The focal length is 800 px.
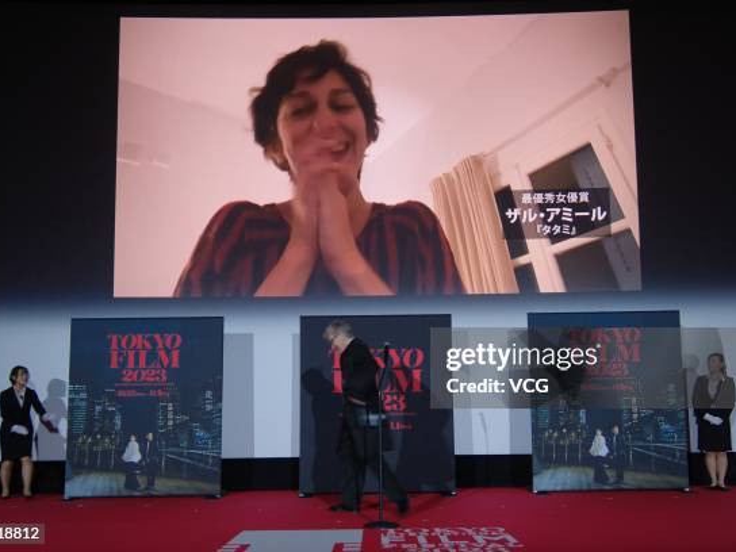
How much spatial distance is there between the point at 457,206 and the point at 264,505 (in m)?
3.26

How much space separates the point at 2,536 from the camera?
5.49 metres

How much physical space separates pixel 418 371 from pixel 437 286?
870mm

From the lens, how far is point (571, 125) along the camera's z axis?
7.71 metres

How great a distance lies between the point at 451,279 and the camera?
7654mm

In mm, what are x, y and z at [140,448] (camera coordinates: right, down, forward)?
(-2027, 1533, 7095)

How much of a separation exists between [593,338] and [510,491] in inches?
62.7

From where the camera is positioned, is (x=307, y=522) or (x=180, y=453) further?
(x=180, y=453)

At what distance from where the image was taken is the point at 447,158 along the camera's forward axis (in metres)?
7.71

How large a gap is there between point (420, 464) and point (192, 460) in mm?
2025

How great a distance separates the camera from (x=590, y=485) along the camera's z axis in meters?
7.17

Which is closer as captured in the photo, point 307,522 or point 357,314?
point 307,522

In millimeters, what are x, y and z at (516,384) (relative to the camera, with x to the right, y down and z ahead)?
(1403, 1031, 7612)

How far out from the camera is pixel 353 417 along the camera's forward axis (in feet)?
21.2

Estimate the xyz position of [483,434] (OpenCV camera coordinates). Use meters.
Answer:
(1.09, 1.50, 7.60)

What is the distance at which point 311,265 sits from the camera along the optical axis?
7657 millimetres

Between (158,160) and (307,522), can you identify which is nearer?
(307,522)

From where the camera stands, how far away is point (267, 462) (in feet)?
24.8

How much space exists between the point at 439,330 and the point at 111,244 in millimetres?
3256

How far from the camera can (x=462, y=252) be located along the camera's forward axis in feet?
25.2

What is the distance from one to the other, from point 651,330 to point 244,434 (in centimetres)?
392
